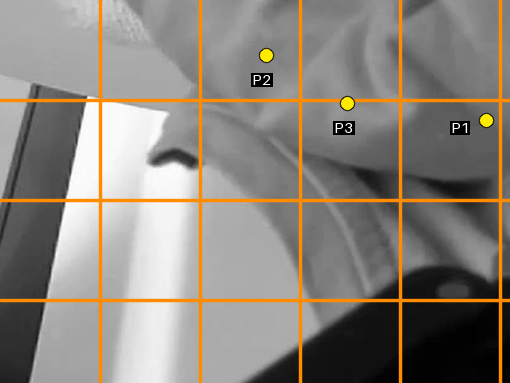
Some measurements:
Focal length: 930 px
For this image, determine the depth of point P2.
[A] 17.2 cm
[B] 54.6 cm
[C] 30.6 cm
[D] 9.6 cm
[A]
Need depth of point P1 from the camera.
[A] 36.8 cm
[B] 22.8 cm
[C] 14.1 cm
[C]
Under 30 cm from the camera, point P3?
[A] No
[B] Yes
[B]
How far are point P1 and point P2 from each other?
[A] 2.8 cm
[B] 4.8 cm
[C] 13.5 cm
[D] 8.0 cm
[B]
